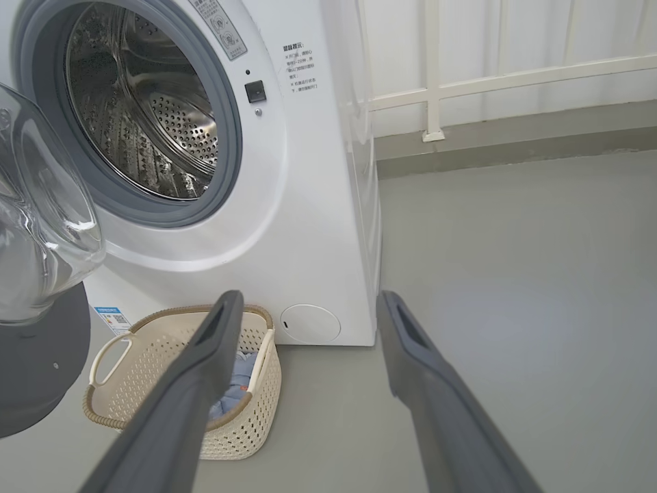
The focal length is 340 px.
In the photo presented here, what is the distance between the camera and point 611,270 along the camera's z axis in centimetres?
66.6

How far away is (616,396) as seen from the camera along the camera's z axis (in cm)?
47.6

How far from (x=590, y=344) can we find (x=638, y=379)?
73mm

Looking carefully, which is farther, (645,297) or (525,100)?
(525,100)

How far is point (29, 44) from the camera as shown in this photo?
1.235 ft

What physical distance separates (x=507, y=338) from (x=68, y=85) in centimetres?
80.4

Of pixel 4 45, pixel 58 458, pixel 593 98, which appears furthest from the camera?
pixel 593 98

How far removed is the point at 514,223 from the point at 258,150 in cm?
68.9

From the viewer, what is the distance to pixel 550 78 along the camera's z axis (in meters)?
1.044

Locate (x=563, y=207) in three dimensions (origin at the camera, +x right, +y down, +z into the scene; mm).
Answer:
(572, -96, 864)

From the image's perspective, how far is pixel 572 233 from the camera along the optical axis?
78.0cm

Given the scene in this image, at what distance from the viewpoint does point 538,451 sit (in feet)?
1.433

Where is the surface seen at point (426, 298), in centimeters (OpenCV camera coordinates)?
(19.2, 10.4, 69.1)

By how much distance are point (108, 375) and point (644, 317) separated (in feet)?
2.856

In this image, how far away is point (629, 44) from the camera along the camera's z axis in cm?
98.2

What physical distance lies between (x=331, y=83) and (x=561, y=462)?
0.521m

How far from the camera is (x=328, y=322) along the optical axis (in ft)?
1.849

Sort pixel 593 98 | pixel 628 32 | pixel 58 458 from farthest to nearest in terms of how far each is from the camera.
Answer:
pixel 593 98
pixel 628 32
pixel 58 458

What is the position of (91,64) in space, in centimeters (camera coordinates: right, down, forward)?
(-41.9, -32.3, 54.8)

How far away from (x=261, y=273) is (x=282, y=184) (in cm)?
16.1

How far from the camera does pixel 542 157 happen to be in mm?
1075

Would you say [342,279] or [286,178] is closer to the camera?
[286,178]
